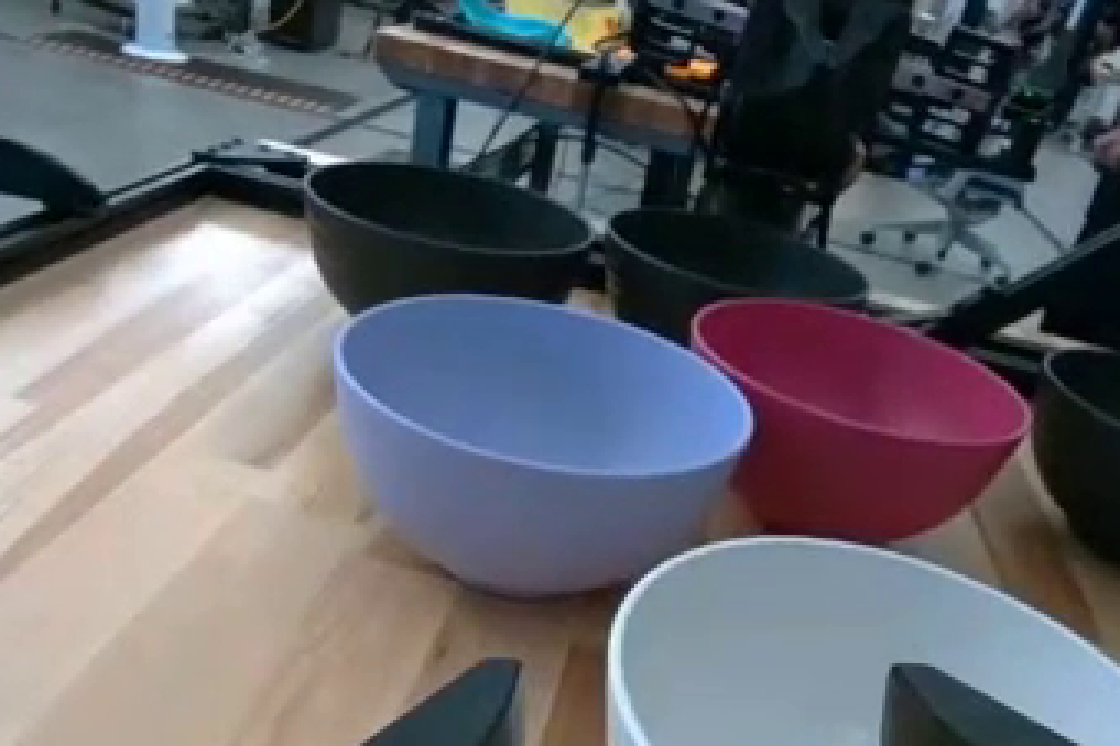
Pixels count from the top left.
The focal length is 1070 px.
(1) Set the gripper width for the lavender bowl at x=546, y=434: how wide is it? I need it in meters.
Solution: About 0.13 meters, judging by the image.
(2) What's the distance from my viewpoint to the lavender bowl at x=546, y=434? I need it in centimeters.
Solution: Around 45 centimeters.
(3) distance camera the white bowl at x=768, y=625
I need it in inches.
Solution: Close to 13 inches.
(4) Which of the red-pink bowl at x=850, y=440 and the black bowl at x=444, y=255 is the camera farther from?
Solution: The black bowl.
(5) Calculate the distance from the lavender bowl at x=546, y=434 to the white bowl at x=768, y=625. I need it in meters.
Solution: Straight line: 0.17 meters.
